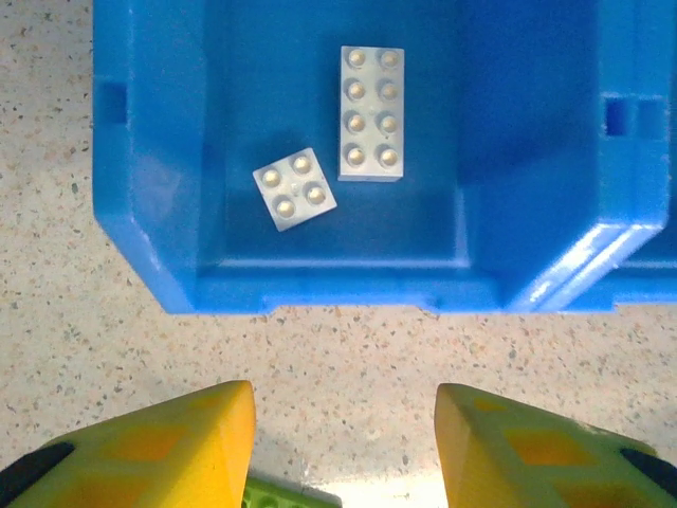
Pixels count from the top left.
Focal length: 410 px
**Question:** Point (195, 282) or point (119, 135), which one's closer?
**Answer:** point (119, 135)

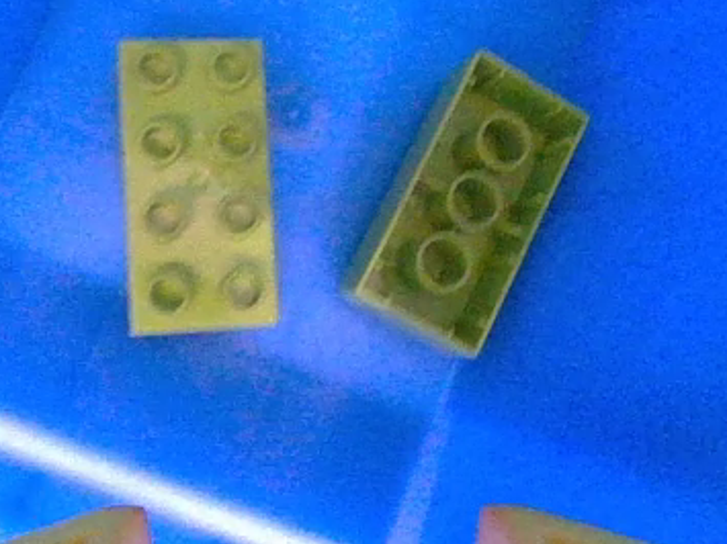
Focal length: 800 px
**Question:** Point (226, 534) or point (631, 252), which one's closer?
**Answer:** point (631, 252)

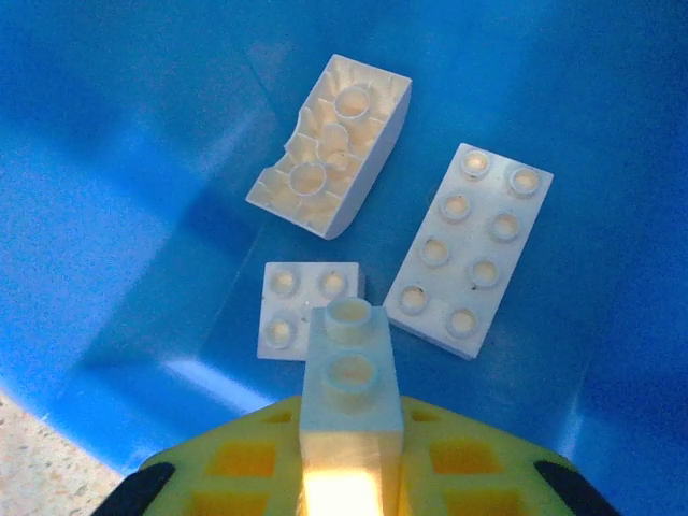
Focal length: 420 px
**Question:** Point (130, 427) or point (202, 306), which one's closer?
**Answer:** point (130, 427)

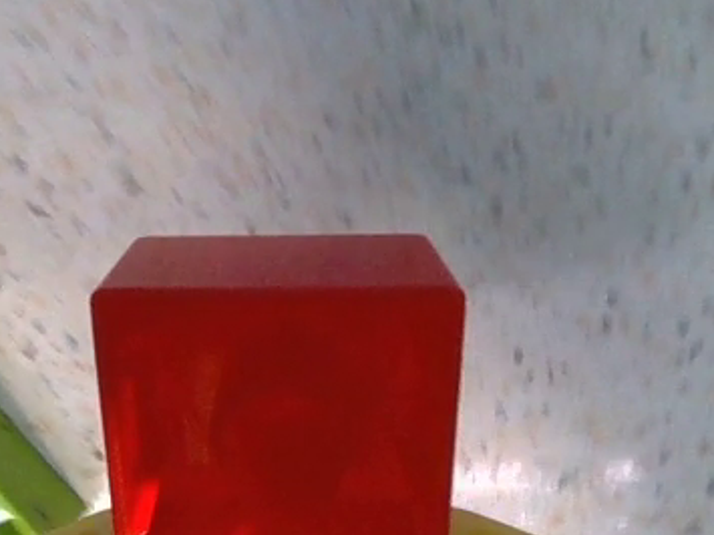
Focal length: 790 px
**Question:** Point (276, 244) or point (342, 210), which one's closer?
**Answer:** point (276, 244)

